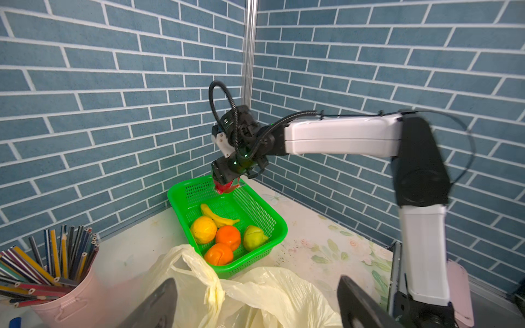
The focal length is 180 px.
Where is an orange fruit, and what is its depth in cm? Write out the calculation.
Location: (228, 235)
Endpoints: (217, 231), (240, 242)
Apparent span = √((240 - 217)² + (242 - 231)²) = 25 px
True span ≈ 7.4 cm
Distance = focal length × true span / apparent span = 180 × 7.4 / 25 = 53.3 cm
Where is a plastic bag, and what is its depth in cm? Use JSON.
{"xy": [267, 298], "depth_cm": 28.2}
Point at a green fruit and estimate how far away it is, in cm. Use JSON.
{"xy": [256, 238], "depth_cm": 52.6}
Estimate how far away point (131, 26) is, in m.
0.45
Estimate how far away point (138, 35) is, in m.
0.47
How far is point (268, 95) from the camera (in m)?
0.78
